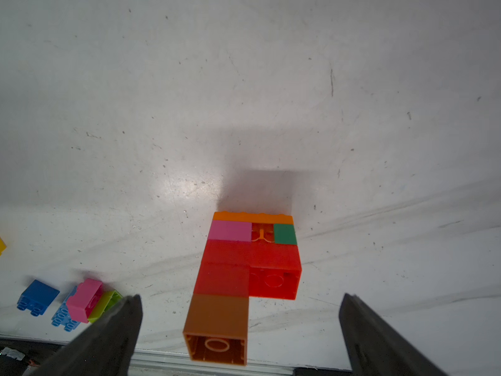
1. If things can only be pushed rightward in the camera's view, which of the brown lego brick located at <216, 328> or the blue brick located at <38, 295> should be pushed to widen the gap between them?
the brown lego brick
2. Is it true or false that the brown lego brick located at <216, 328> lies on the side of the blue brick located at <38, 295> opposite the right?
false
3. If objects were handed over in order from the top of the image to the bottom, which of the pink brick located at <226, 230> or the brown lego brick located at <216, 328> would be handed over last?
the brown lego brick
